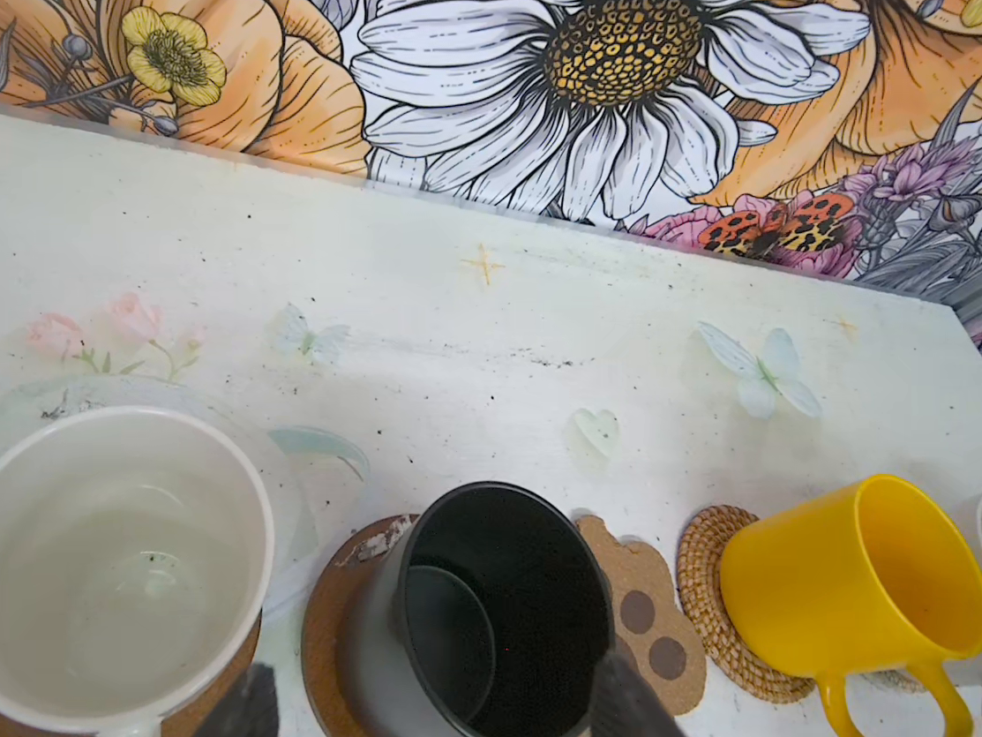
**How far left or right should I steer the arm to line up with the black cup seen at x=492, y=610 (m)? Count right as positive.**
0.028

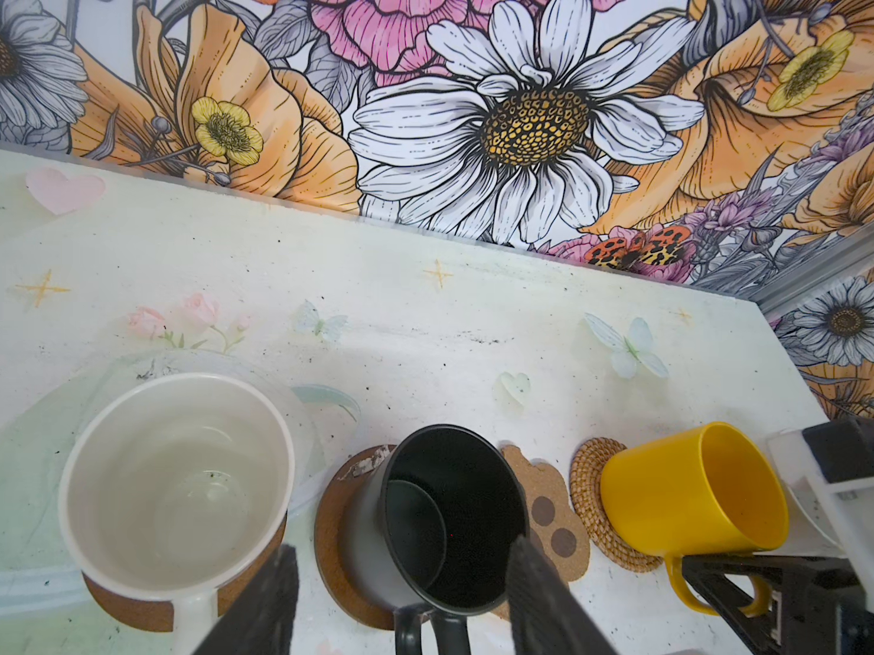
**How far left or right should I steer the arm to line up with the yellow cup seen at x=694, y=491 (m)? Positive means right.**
0.195

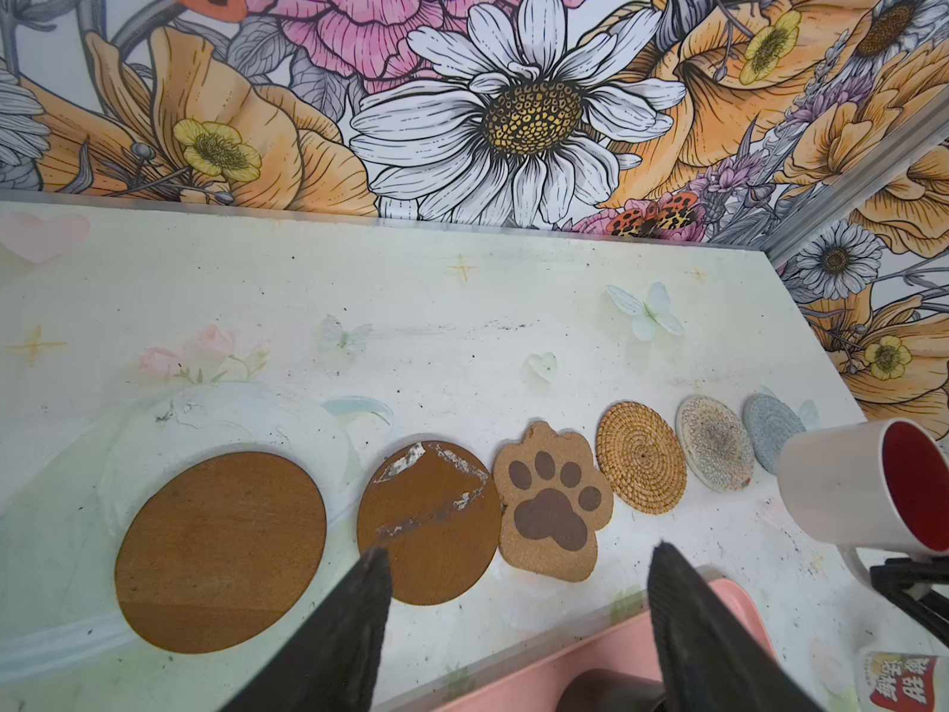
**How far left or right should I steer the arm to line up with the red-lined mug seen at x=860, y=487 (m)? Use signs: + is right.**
0.231

